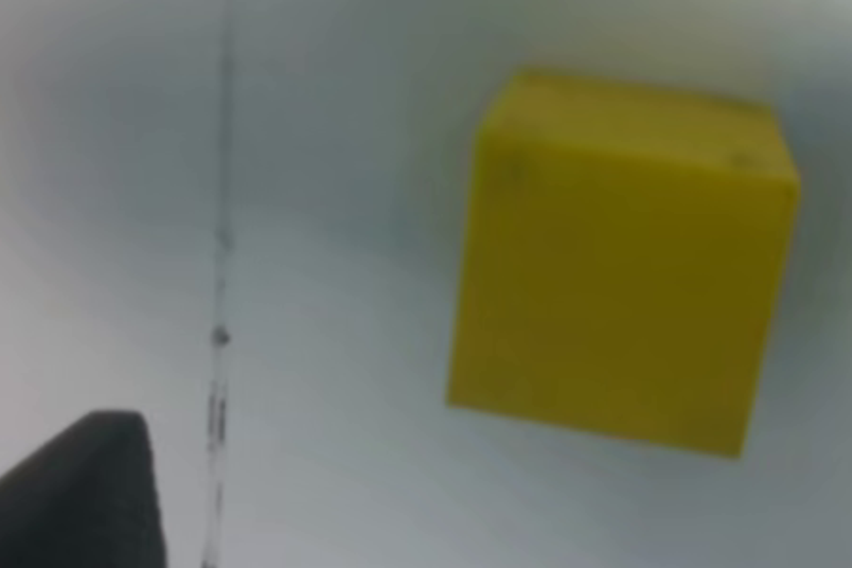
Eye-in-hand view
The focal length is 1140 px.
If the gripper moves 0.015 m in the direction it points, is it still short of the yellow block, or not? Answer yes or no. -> Yes
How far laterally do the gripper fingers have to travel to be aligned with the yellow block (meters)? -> right 0.009
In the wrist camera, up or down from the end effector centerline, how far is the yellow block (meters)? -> up 0.012
